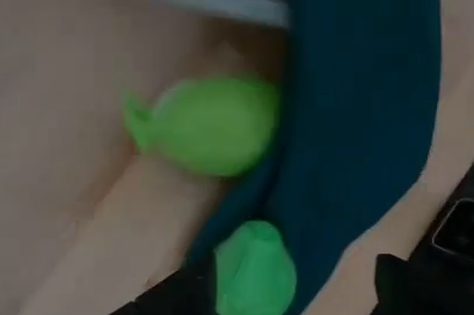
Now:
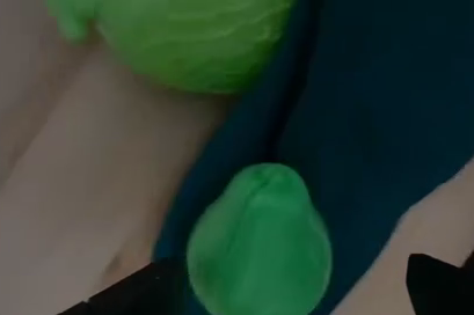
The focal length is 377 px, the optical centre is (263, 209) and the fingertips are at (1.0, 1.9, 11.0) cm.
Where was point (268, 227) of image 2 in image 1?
[259, 261]
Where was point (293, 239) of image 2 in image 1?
[273, 267]
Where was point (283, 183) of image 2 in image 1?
[267, 233]
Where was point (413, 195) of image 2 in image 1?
[350, 236]
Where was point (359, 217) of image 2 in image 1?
[314, 251]
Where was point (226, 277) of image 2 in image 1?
[233, 291]
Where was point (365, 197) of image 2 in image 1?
[317, 238]
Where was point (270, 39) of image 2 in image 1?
[259, 151]
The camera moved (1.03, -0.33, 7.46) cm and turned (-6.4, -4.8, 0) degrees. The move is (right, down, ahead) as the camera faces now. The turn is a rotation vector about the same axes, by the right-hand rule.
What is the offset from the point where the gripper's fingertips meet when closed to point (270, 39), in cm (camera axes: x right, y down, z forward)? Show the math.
Same point in image 1: (259, 151)
Lens distortion: small
With the camera's turn undone = (259, 151) rotated by (6.4, 4.8, 0) degrees = (291, 107)
Shift in y = 107 - 39 = 68 px
Pixels from centre = 107 - 209 = -102 px
Depth = (focal length · move down - pixels from centre · move ahead) / shift = (377 · (-0.33) - (-102) · 7.46) / 68 = (-124.41 - (-760.92)) / 68 = 636.51 / 68 = 9.4 cm
Right of the camera = (x - centre x) · depth / focal length = (270 - 263) · 9.4 / 377 = 0.2 cm
Down from the camera = (y - centre y) · depth / focal length = (39 - 209) · 9.4 / 377 = -4.2 cm
From the fingertips = (right, down, depth) - fingertips = (0.2, -4.2, 9.4) - (1.0, 1.9, 11.0) = (-0.8, -6.1, -1.6) cm
Would the fingertips close on that exact spot? no
